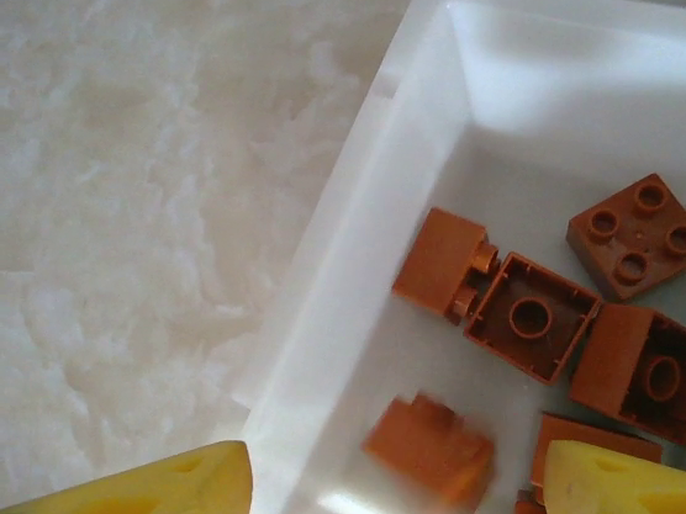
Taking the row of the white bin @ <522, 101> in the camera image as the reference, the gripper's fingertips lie below it.
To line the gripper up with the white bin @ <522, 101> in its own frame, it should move 39mm right and 58mm up.
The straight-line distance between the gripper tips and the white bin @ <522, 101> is 112mm.
